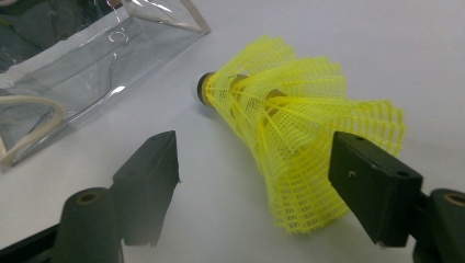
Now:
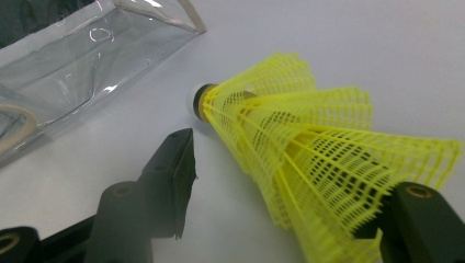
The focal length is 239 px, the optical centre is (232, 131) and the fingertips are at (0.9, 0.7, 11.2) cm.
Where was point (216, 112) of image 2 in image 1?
[216, 91]
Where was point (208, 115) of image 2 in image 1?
[210, 97]
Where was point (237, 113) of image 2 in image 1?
[232, 90]
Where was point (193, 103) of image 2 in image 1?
[197, 90]
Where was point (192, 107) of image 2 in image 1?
[196, 94]
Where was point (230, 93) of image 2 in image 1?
[227, 76]
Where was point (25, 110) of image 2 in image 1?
[56, 103]
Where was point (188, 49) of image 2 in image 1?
[194, 48]
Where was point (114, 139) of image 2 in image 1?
[129, 126]
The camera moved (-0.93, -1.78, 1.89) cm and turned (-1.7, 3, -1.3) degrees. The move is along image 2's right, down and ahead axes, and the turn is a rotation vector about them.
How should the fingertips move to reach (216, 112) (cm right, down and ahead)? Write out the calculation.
Match in image 1: (216, 91)
Lens distortion: small
With the camera's turn undone = (216, 91) rotated by (1.7, -3, 1.3) degrees = (204, 83)
Disparity in y = 83 - 112 = -29 px
Pixels from centre = 83 - 131 = -48 px
Depth = (focal length * move down - pixels from centre * move ahead) / disparity = (239 * (-1.78) - (-48) * 1.89) / (-29) = (-425.42 - (-90.72)) / (-29) = -334.7 / (-29) = 11.5 cm
Right of the camera = (x - centre x) * depth / focal length = (216 - 232) * 11.5 / 239 = -0.8 cm
Down from the camera = (y - centre y) * depth / focal length = (112 - 131) * 11.5 / 239 = -0.9 cm
From the fingertips = (right, down, depth) - fingertips = (-0.8, -0.9, 11.5) - (0.9, 0.7, 11.2) = (-1.7, -1.6, 0.3) cm
Between the fingers? maybe
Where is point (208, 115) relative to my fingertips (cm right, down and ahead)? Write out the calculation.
Match in image 1: (210, 97)
Lens distortion: small
With the camera's turn undone = (210, 97) rotated by (1.7, -3, 1.3) degrees = (198, 89)
Disparity in y = 89 - 115 = -26 px
Pixels from centre = 89 - 131 = -42 px
Depth = (focal length * move down - pixels from centre * move ahead) / disparity = (239 * (-1.78) - (-42) * 1.89) / (-26) = (-425.42 - (-79.38)) / (-26) = -346.04 / (-26) = 13.3 cm
Right of the camera = (x - centre x) * depth / focal length = (208 - 232) * 13.3 / 239 = -1.3 cm
Down from the camera = (y - centre y) * depth / focal length = (115 - 131) * 13.3 / 239 = -0.9 cm
From the fingertips = (right, down, depth) - fingertips = (-1.3, -0.9, 13.3) - (0.9, 0.7, 11.2) = (-2.2, -1.6, 2.1) cm
Between the fingers? no
